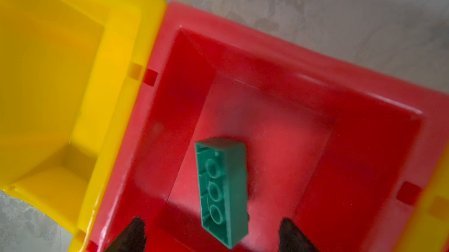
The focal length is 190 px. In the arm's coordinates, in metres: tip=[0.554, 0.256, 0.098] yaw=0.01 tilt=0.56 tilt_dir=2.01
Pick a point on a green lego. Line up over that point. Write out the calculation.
Green lego: at (222, 190)
Going straight down, the gripper lands at: (222, 208)
Error right in the image: about 0.000 m
Error up in the image: about 0.012 m
Image right, in the arm's axes = (cos(yaw), sin(yaw)) = (cos(0.01), sin(0.01)) = (1.000, 0.010)
Image up, in the arm's axes = (-sin(yaw), cos(yaw)) = (-0.010, 1.000)
Move = error right * image right + error up * image up = 0.000 * (1.000, 0.010) + 0.012 * (-0.010, 1.000) = (0.000, 0.012) m
Target = tip + move = (0.554, 0.256) + (0.000, 0.012) = (0.554, 0.268) m
Length of the move = sqrt(0.000^2 + 0.012^2) = 0.012 m
Lined up before moving (within 0.02 m)? 0.012 < 0.02, so yes
